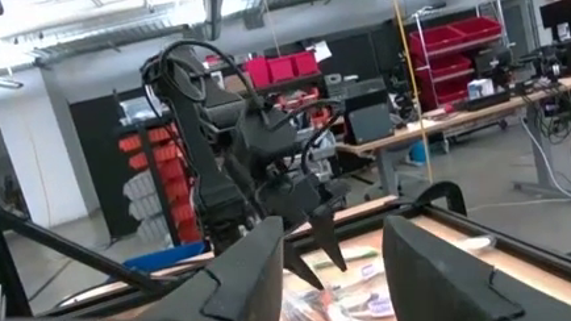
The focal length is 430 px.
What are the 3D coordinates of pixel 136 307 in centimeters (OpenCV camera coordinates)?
(-24.6, 24.2, 70.5)

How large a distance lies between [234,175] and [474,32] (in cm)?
522.0

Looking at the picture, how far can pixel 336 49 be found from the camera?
5190mm

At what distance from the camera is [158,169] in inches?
101.68

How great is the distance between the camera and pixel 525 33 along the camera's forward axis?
521.4 centimetres

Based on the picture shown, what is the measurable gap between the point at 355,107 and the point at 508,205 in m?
1.41

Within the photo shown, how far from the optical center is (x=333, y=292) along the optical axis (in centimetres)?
57.4

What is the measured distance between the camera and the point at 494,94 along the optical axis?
2.60 meters

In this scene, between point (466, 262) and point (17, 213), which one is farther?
point (17, 213)

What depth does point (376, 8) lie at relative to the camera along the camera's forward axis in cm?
531.5

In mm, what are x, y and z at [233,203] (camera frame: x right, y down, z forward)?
(-88, 73, 730)

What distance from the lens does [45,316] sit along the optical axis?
72.8 centimetres

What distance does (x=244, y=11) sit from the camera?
16.975ft

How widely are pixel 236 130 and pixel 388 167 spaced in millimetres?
2258

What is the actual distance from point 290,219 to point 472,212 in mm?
2727

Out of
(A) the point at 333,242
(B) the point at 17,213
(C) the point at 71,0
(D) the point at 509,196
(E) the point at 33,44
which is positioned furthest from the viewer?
(E) the point at 33,44

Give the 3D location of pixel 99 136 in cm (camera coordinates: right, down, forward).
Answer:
(-171.4, -22.4, 394.0)

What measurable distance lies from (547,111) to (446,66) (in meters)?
2.26

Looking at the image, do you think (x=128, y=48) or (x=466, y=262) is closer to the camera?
(x=466, y=262)

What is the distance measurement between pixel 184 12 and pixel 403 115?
3.40 m

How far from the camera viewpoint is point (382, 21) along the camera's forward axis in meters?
5.32

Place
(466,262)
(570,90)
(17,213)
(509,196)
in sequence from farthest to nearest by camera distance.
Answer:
(509,196) > (570,90) > (17,213) > (466,262)
